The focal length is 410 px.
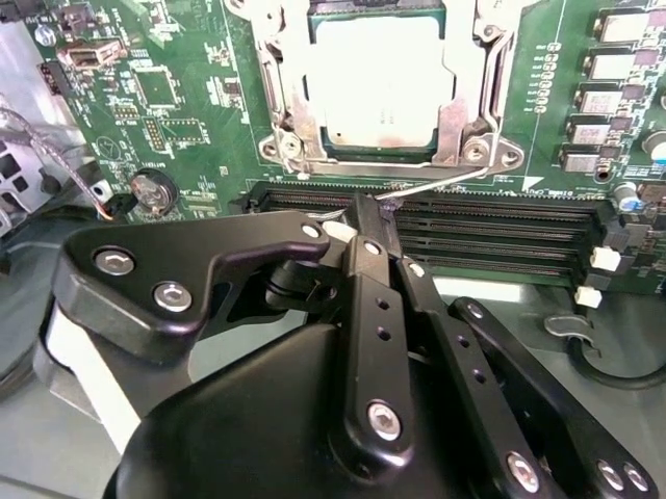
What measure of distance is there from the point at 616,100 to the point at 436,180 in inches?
2.44

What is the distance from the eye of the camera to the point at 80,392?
0.243 ft

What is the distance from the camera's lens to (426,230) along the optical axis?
0.18m

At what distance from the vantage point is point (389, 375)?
72 mm

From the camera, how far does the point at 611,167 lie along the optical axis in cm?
14.2

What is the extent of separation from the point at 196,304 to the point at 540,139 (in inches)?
5.03

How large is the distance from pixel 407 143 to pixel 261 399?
0.361 ft

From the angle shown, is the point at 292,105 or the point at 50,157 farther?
the point at 50,157

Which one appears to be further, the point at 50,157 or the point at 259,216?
the point at 50,157

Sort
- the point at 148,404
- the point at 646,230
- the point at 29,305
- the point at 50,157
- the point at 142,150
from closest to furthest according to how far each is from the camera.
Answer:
the point at 148,404 < the point at 646,230 < the point at 142,150 < the point at 29,305 < the point at 50,157

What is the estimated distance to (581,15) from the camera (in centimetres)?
11.6

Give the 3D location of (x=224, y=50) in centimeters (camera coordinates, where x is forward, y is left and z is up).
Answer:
(15.0, 3.9, 7.2)

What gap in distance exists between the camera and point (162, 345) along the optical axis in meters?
0.07

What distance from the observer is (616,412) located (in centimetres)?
14.4

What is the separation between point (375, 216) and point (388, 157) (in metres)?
0.03

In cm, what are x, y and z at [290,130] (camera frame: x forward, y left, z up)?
(15.9, 1.6, 4.5)

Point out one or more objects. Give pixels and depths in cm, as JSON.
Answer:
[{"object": "lever", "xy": [433, 184], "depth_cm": 16.4}, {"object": "cover", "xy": [458, 103], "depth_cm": 13.5}]

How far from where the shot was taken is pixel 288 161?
0.558 feet
